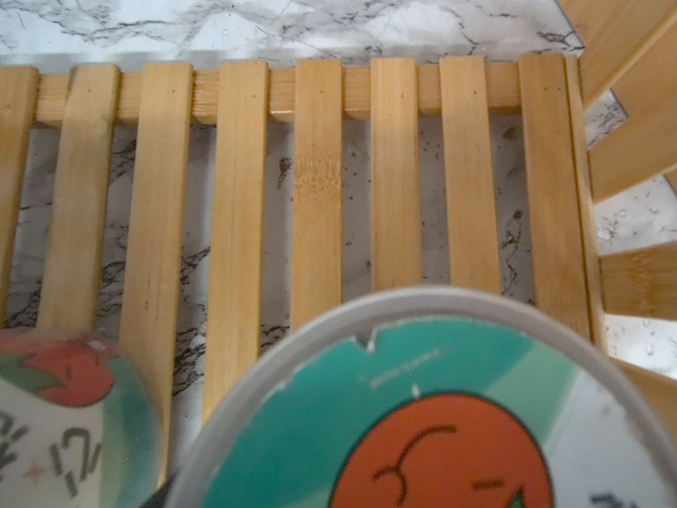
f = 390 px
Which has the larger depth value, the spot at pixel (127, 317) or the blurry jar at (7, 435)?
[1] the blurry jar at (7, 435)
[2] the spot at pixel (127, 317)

[2]

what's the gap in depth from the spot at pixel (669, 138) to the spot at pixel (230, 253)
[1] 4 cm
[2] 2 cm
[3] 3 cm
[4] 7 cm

[4]

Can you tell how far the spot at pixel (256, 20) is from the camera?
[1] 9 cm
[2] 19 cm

[2]

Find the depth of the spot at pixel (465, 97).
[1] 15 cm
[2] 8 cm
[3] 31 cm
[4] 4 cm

[1]

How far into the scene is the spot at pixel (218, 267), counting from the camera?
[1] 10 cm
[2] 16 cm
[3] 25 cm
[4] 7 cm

[2]

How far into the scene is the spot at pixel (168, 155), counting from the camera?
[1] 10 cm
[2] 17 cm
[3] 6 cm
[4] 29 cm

[2]

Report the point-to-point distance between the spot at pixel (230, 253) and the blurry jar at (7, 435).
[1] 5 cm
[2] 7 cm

[2]

